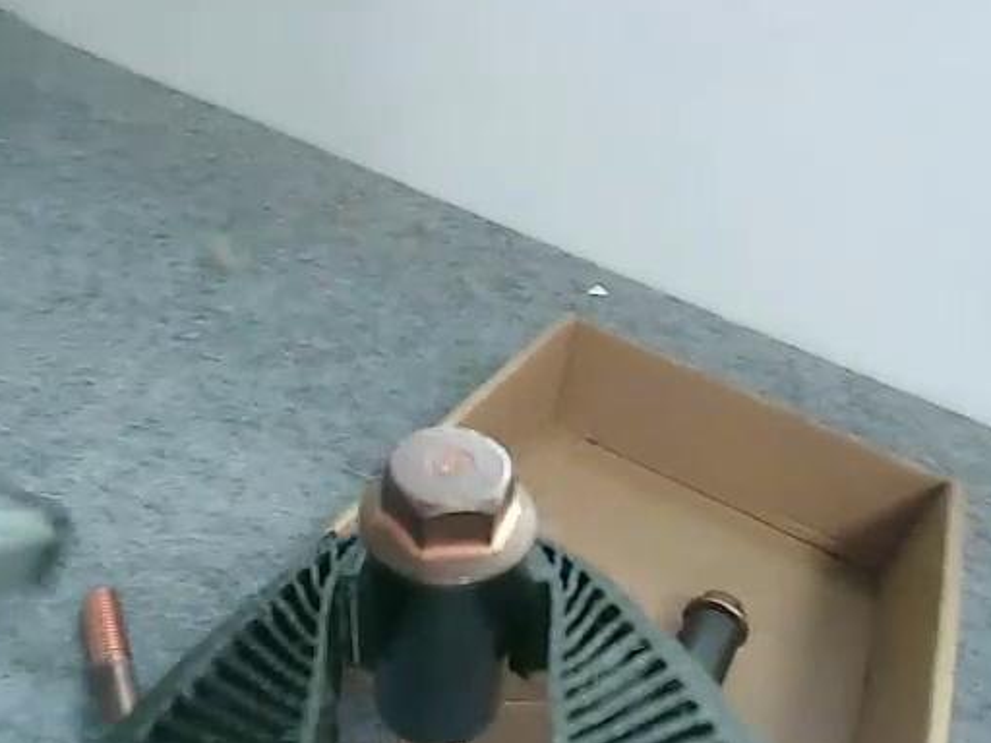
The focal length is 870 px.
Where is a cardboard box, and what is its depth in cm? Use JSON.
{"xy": [688, 484], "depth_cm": 34.2}
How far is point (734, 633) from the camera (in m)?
0.262
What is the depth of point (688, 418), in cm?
33.0
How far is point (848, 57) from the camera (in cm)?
39.6
